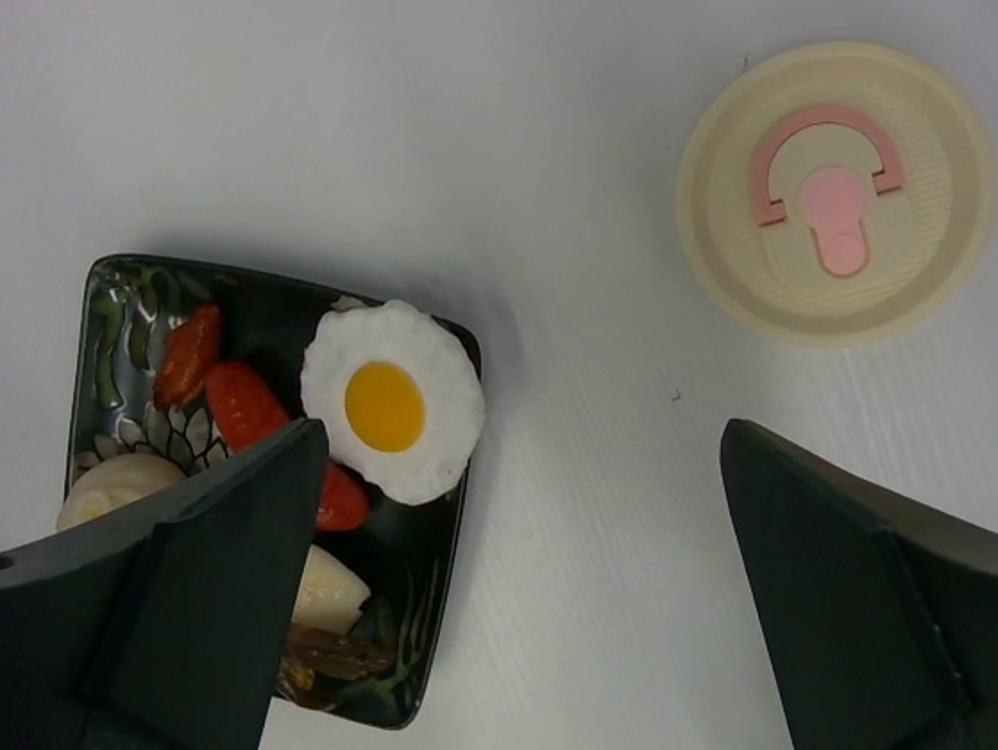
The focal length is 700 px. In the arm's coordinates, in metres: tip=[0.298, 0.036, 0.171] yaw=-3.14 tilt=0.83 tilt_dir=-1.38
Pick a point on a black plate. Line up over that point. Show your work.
Black plate: at (138, 296)
Going straight down, the gripper lands at: (601, 365)
Gap right in the image ~ -0.207 m
Gap up in the image ~ 0.032 m
Image right, in the arm's axes = (cos(yaw), sin(yaw)) = (cos(-3.14), sin(-3.14)) = (-1.000, -0.002)
Image up, in the arm's axes = (-sin(yaw), cos(yaw)) = (0.002, -1.000)
Move = gap right * image right + gap up * image up = -0.207 * (-1.000, -0.002) + 0.032 * (0.002, -1.000) = (0.207, -0.032) m
Goal = tip + move = (0.298, 0.036) + (0.207, -0.032) = (0.505, 0.004) m
Distance to move = sqrt(0.207**2 + (-0.032)**2) = 0.209 m
Already lined up (within 0.02 m)? 0.209 >= 0.02, so no
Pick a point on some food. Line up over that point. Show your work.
Food: at (389, 380)
Going straight down, the gripper lands at: (601, 365)
Gap right in the image ~ -0.086 m
Gap up in the image ~ -0.004 m
Image right, in the arm's axes = (cos(yaw), sin(yaw)) = (cos(-3.14), sin(-3.14)) = (-1.000, -0.002)
Image up, in the arm's axes = (-sin(yaw), cos(yaw)) = (0.002, -1.000)
Move = gap right * image right + gap up * image up = -0.086 * (-1.000, -0.002) + (-0.004) * (0.002, -1.000) = (0.086, 0.004) m
Goal = tip + move = (0.298, 0.036) + (0.086, 0.004) = (0.384, 0.040) m
Distance to move = sqrt(0.086**2 + 0.004**2) = 0.086 m
Already lined up (within 0.02 m)? 0.086 >= 0.02, so no
